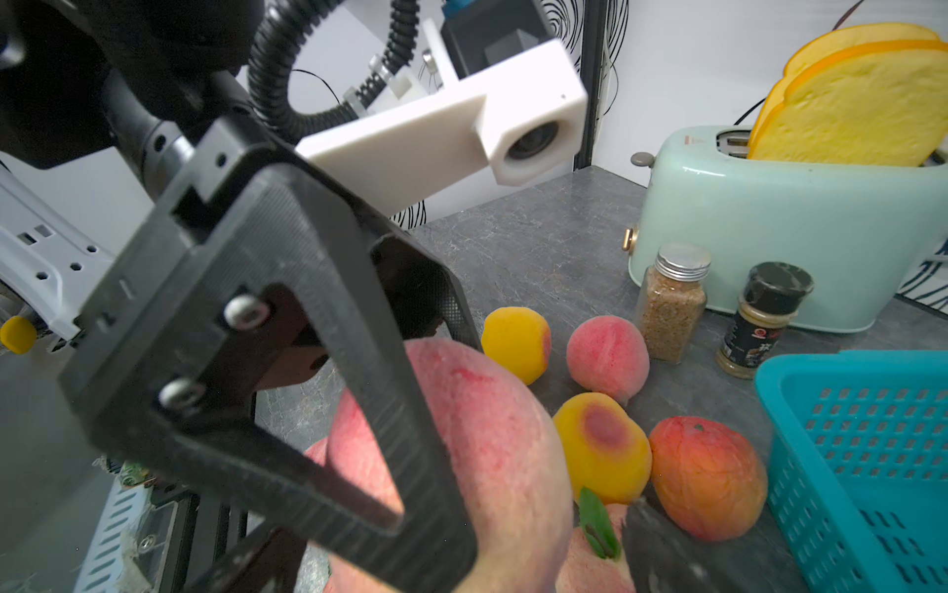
sensor-to-toaster at [854, 223] distance: 28.0 centimetres
side offset from the jaws to the toaster at [854, 223]: Right: 32.8 centimetres
Cam view up-or-down from the tool axis for the toaster at [854, 223]: Up
sideways alignment to the teal basket at [857, 458]: Right: 28.3 centimetres
range to the teal basket at [857, 458]: 23.9 centimetres
side offset from the jaws to the jar at [673, 299]: Right: 19.1 centimetres
